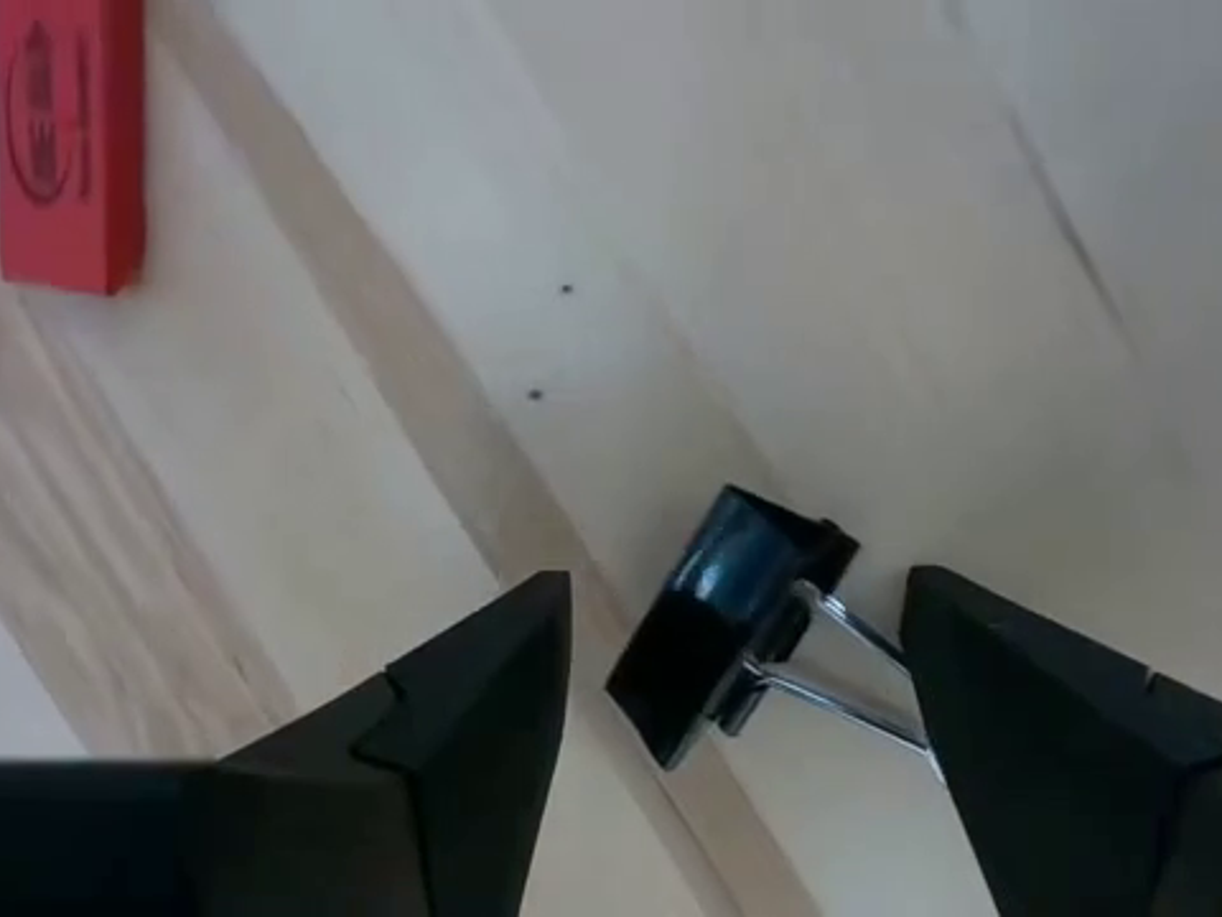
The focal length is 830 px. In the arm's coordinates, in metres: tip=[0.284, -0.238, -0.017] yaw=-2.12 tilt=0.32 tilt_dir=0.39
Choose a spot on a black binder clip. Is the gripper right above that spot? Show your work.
Black binder clip: at (726, 625)
Where the gripper would land: (743, 609)
Gap right in the image ≈ 0.000 m
Gap up in the image ≈ 0.004 m
Image right, in the arm's axes = (cos(yaw), sin(yaw)) = (cos(-2.12), sin(-2.12)) = (-0.522, -0.853)
Image up, in the arm's axes = (-sin(yaw), cos(yaw)) = (0.853, -0.522)
Move = gap right * image right + gap up * image up = 0.000 * (-0.522, -0.853) + 0.004 * (0.853, -0.522) = (0.003, -0.002) m
Target = tip + move = (0.284, -0.238) + (0.003, -0.002) = (0.287, -0.240) m
Length of the move = sqrt(0.003^2 + (-0.002)^2) = 0.004 m
Lined up (within 0.02 m)? 0.004 < 0.02, so yes
